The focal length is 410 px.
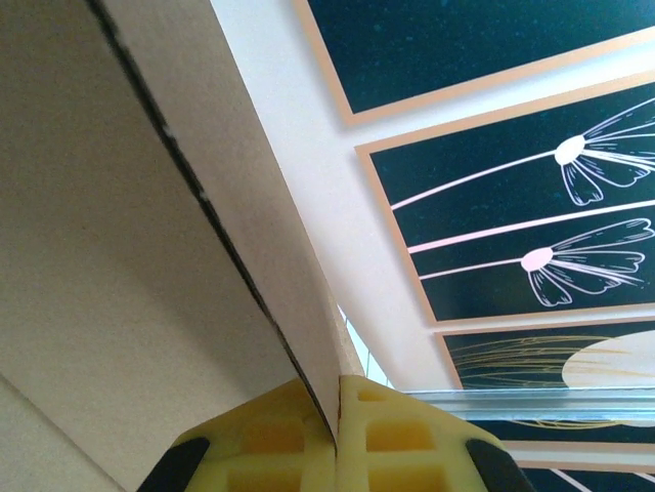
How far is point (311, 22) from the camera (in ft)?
0.954

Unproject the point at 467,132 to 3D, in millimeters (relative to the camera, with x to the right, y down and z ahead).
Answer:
(121, -98, 344)

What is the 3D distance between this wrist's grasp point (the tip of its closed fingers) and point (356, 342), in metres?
0.509

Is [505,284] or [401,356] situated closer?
[505,284]

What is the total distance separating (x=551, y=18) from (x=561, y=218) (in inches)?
7.91

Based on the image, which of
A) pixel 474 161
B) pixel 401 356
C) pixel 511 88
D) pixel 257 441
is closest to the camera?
pixel 257 441

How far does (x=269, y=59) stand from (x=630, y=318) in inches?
20.99

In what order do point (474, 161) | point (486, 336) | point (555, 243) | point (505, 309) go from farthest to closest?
point (486, 336) > point (505, 309) > point (555, 243) > point (474, 161)

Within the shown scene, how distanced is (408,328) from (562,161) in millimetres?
329

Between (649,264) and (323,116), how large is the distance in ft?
1.270

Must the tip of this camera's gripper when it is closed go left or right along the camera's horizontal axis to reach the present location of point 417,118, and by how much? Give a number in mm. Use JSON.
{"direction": "right", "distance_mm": 75}

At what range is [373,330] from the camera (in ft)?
2.033

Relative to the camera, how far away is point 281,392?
8.1 centimetres

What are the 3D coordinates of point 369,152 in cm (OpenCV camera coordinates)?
(4.1, -8.8, 37.2)

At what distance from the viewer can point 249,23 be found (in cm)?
29.6

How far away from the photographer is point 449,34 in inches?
11.24

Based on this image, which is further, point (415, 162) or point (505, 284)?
point (505, 284)

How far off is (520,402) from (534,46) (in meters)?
0.635

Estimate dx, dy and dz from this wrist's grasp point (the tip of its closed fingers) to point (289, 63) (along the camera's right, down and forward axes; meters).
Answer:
(-0.030, -0.179, 0.222)

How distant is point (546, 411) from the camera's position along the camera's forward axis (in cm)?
70.1

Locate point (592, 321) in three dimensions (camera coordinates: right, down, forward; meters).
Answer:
(0.353, 0.097, 0.531)

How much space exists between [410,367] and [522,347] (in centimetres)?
18.6

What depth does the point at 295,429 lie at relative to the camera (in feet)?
0.234

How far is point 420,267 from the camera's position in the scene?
0.490 meters

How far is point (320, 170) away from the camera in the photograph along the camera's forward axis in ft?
1.291

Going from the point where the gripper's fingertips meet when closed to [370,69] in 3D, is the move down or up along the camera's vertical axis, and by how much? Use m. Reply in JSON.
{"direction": "up", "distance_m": 0.173}
